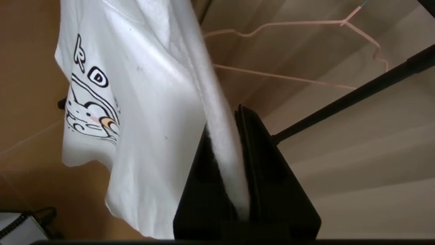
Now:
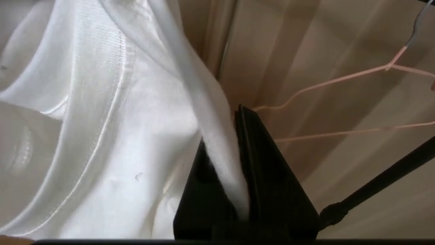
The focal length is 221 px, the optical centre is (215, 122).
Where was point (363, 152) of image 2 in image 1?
[317, 103]
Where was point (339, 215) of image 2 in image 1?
[276, 140]
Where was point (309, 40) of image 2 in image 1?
out of view
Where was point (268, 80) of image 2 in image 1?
[259, 12]
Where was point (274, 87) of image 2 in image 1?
[262, 20]
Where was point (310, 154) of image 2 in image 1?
[275, 96]
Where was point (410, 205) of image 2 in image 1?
[335, 155]
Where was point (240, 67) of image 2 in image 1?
out of view
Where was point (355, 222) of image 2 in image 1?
[292, 161]
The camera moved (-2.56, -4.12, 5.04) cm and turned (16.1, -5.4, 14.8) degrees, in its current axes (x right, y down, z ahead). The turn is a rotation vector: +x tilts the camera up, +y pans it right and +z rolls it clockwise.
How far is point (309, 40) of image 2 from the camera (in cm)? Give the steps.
Same point in image 1: out of view, so can't triangulate
Estimated depth ≈ 48.2 cm
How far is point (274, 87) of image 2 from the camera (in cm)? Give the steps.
Same point in image 1: (262, 20)
Lens distortion: small
Without the rotation = (262, 20) rotated by (-16.1, 5.4, -14.8) degrees = (261, 76)
Shift in x = 261 - 274 = -13 px
Pixels from centre = 261 - 215 = 46 px
Depth = (focal length * move right - pixels from centre * move ahead) / shift = (221 * (-2.56) - 46 * 5.04) / (-13) = (-565.76 - 231.84) / (-13) = -797.6 / (-13) = 61.4 cm
